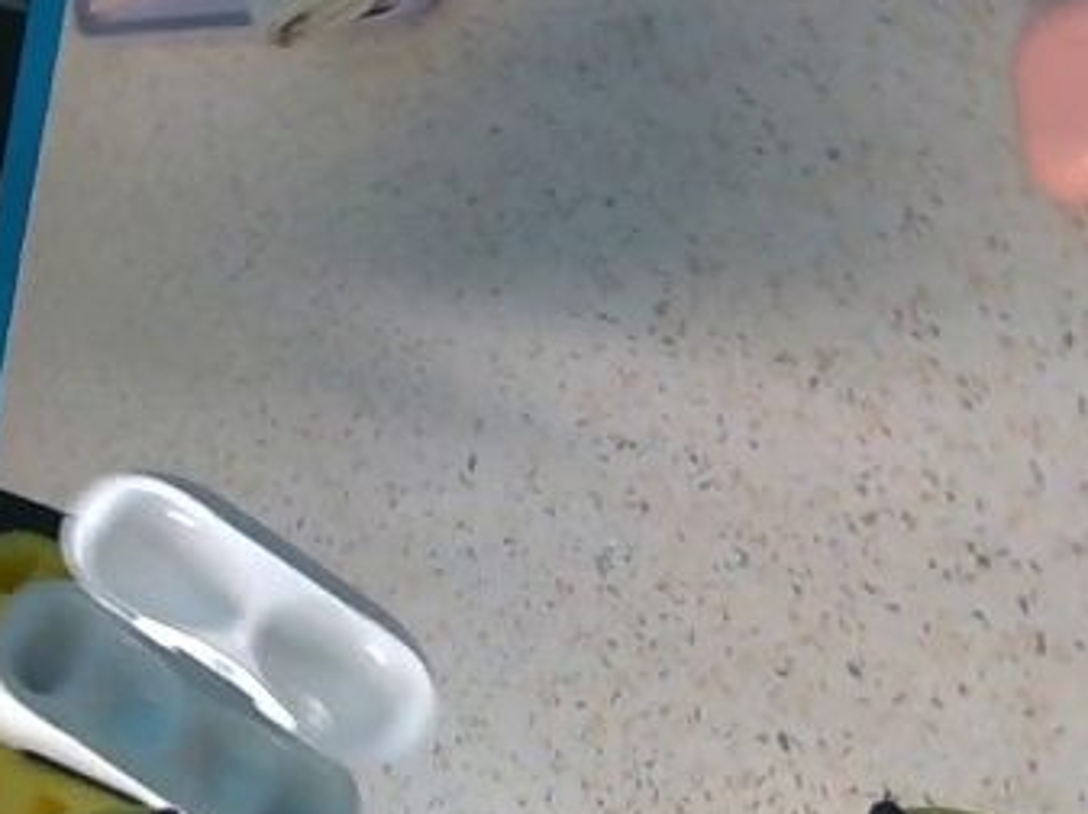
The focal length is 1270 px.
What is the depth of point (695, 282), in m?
0.34
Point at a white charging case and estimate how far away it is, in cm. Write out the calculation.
Position in the image: (214, 679)
Edge pixels: (52, 585), (359, 804)
Size in pixels = sqrt((359 - 52)^2 + (804 - 585)^2) = 377 px
Real size: about 5.3 cm
Distance = focal length * real size / size in pixels = 1270 * 5.3 / 377 = 17.9 cm
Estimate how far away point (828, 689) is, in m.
0.30
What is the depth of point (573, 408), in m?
0.37
